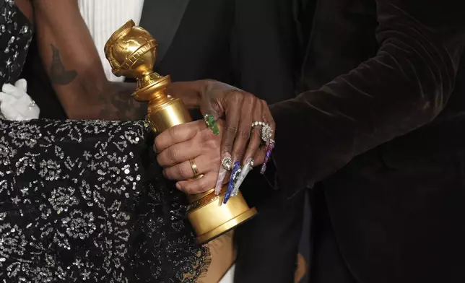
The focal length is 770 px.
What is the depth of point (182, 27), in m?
1.236
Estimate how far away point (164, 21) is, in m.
1.231
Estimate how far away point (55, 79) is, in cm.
128.2
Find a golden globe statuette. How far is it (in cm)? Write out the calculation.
Location: (165, 115)
Edges: (120, 29), (226, 230)
Apparent size = √((226 − 120)² + (230 − 29)²) = 227 px
Real size ≈ 27.8 cm
Distance = focal length × real size / apparent size = 770 × 27.8 / 227 = 94.3 cm
